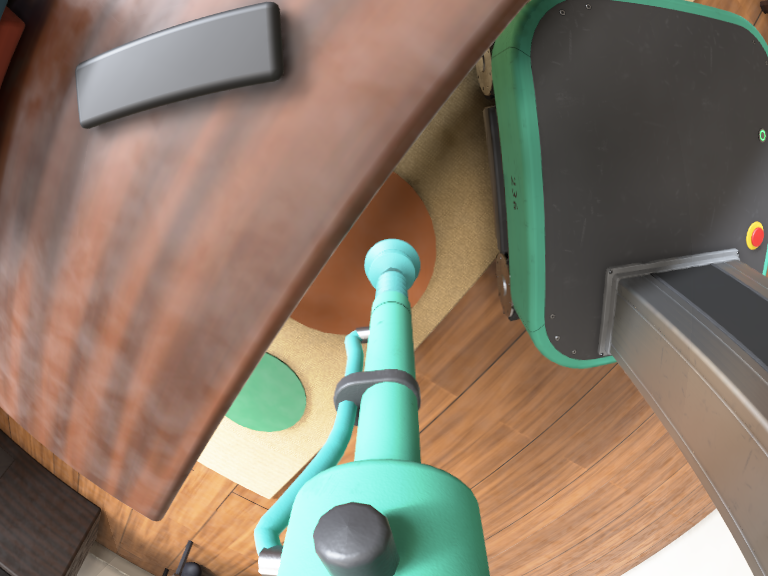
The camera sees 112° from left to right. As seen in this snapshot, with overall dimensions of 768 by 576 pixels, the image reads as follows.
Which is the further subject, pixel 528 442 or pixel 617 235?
pixel 528 442

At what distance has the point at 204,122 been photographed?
19.0 cm

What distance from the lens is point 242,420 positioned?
921 mm

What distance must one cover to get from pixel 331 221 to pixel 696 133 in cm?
51.7

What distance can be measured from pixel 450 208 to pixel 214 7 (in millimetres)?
576

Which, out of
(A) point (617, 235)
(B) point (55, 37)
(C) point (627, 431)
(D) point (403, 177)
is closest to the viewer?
(B) point (55, 37)

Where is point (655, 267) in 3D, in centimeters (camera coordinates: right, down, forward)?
(38.2, -2.9, 46.1)

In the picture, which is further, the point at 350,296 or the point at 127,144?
the point at 350,296

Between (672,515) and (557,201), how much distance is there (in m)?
1.686

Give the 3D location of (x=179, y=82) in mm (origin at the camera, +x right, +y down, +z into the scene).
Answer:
(-109, -109, 169)

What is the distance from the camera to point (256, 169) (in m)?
0.201

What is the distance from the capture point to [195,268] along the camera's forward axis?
226mm

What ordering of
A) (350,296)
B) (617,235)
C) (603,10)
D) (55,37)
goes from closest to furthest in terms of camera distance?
(55,37), (603,10), (617,235), (350,296)

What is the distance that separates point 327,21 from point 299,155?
7.4cm

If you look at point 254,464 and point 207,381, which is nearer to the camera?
point 207,381

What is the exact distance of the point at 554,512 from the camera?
3.621ft

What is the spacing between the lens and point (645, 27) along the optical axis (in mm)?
338

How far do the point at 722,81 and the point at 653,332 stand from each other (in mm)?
378

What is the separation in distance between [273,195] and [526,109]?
0.334m

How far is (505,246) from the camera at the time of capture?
24.50 inches

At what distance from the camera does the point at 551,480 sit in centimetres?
102.6

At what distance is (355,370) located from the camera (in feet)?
0.446

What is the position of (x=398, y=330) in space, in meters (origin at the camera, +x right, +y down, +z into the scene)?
(0.005, 0.016, 0.146)
